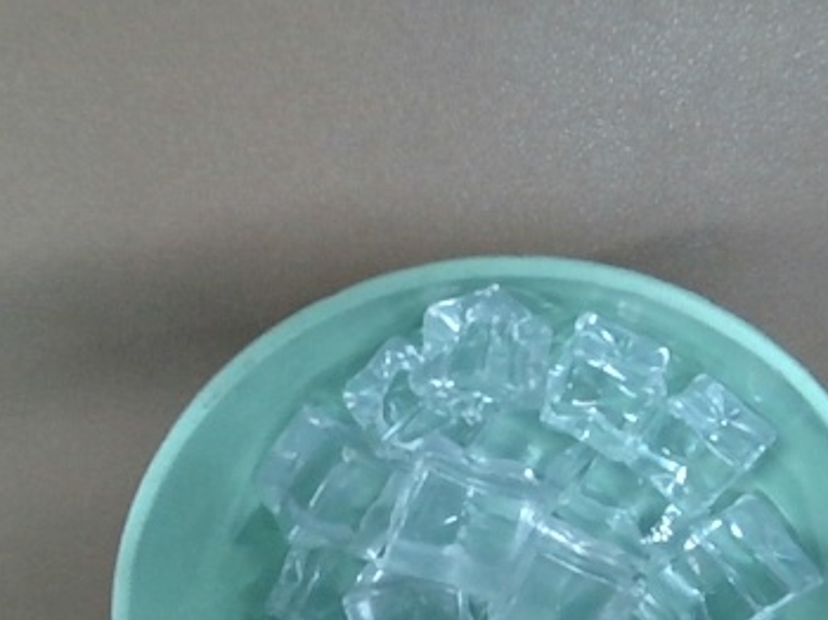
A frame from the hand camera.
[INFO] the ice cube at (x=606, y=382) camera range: 163mm
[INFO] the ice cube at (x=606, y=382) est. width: 20mm
